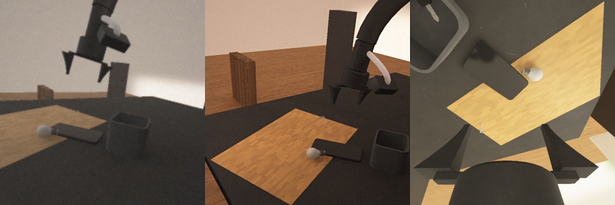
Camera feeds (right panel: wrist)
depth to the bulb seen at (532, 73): 246 millimeters
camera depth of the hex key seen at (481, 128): 357 millimeters
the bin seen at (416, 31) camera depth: 171 millimeters
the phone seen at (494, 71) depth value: 241 millimeters
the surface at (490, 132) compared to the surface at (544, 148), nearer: the surface at (490, 132)
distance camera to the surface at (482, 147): 434 millimeters
